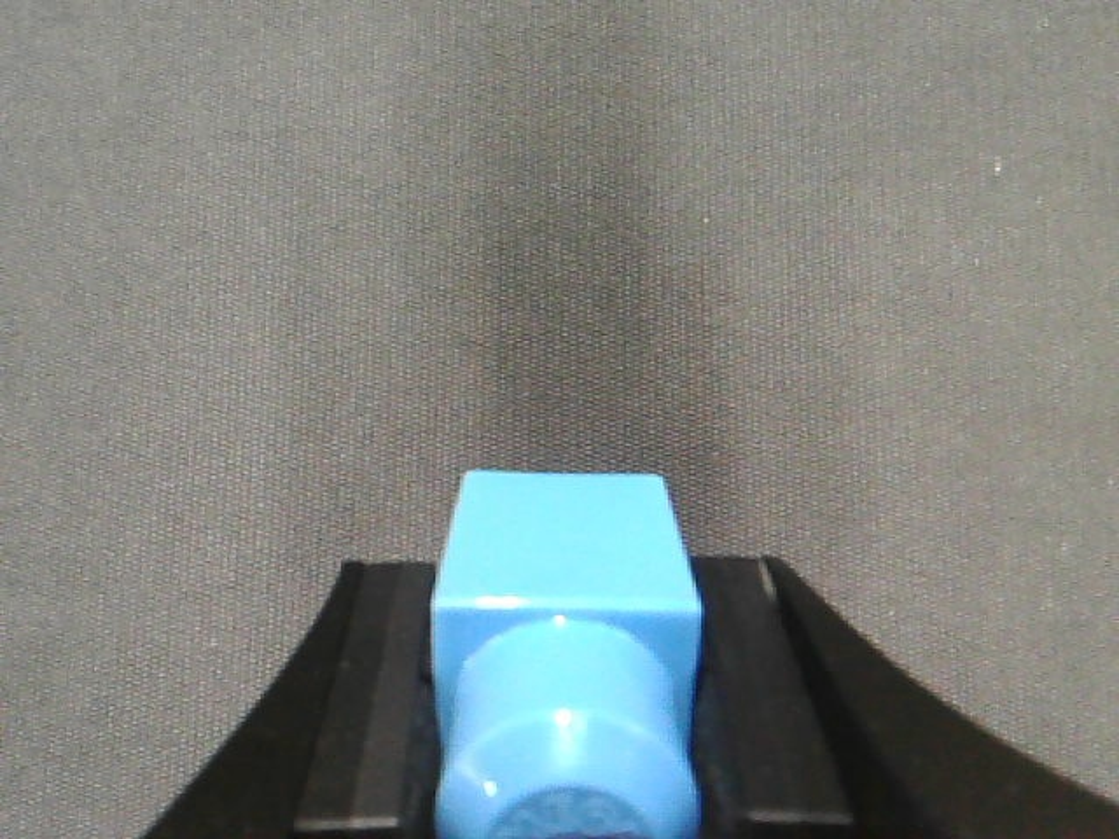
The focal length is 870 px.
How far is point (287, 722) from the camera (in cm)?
8.0
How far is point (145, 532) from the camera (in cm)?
25.1
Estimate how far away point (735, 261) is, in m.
0.26
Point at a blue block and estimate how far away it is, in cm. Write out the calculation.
Pixel: (569, 616)
Edges: (432, 655), (696, 655)
Span in the image = 696 - 432 = 264 px
Real span ~ 2.6 cm
Depth = focal length * real span / span in the image = 870 * 2.6 / 264 = 8.6 cm
